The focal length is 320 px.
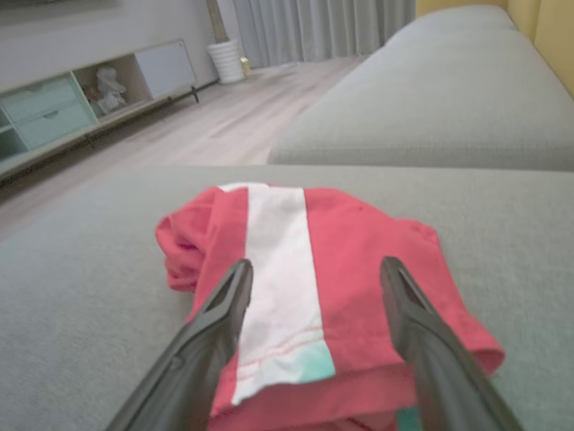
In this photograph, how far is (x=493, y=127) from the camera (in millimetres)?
464

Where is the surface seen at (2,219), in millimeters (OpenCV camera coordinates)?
(-1353, 20, 1578)

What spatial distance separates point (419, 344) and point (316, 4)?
4051 millimetres

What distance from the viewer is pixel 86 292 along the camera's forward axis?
0.925ft

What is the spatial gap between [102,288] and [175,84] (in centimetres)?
273.6

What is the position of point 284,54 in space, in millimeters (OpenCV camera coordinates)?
(-26, -1873, 3869)

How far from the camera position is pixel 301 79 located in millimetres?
2946

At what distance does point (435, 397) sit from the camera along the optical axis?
6.0 centimetres

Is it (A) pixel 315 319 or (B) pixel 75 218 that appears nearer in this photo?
(A) pixel 315 319

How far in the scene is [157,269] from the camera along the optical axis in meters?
0.282

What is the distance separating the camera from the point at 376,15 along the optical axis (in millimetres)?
3244

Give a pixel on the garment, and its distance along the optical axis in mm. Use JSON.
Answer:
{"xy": [344, 243], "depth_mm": 165}

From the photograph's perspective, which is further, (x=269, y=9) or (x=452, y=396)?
(x=269, y=9)

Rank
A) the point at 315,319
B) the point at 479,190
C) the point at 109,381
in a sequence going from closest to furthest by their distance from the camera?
the point at 315,319, the point at 109,381, the point at 479,190

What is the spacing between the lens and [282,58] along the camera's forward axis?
12.830 feet

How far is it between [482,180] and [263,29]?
4.114m

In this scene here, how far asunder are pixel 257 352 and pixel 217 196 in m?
0.111

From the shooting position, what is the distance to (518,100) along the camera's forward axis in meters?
0.511
